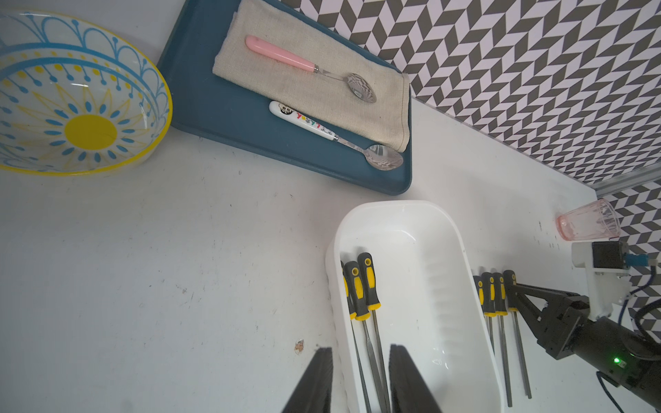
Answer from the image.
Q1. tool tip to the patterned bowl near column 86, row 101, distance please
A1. 12.4 inches.

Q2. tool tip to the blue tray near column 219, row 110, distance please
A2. 11.3 inches.

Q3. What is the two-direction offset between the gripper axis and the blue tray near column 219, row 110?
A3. Left 5.9 inches and up 2.8 inches.

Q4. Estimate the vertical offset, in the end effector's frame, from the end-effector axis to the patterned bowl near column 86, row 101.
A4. Up 3.2 inches.

